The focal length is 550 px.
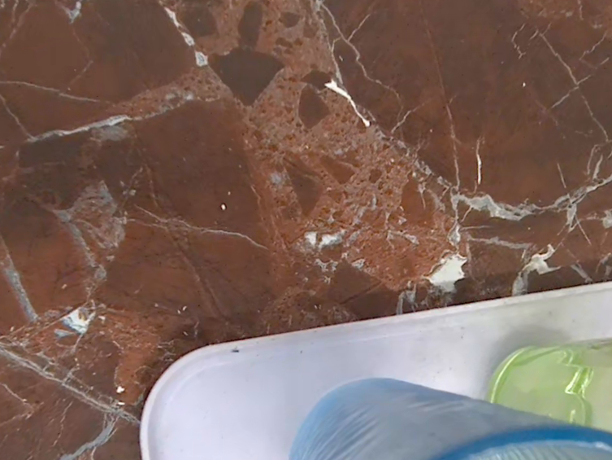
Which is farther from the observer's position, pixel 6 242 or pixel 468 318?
pixel 468 318

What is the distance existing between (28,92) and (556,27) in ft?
0.848

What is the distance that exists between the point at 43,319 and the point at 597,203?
0.278 m

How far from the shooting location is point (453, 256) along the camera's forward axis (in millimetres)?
274

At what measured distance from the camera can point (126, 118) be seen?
24.8 cm

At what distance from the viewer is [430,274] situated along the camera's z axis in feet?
0.885

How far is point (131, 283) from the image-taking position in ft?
0.780

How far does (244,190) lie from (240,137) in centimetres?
2.3

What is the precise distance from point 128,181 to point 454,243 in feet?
0.514

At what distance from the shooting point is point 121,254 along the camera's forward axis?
9.40 inches

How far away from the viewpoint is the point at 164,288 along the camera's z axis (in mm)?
241

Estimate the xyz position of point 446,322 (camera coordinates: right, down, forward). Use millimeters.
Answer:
(68, 43, 263)

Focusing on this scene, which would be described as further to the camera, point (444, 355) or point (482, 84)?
point (482, 84)

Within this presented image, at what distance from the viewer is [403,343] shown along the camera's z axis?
25.7cm

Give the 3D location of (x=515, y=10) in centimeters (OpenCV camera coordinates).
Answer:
(10.7, -10.2, 29.9)

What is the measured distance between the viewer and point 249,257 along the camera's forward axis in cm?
25.1

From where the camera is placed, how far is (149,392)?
0.232 metres

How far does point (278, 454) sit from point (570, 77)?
0.235 meters

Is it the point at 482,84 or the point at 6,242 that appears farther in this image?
the point at 482,84

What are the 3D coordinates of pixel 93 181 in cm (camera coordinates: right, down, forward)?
(-9.1, -1.8, 24.1)

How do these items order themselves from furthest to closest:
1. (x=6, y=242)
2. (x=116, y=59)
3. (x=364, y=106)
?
1. (x=364, y=106)
2. (x=116, y=59)
3. (x=6, y=242)

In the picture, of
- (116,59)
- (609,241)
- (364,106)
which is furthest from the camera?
(609,241)

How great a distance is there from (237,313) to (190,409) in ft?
0.146
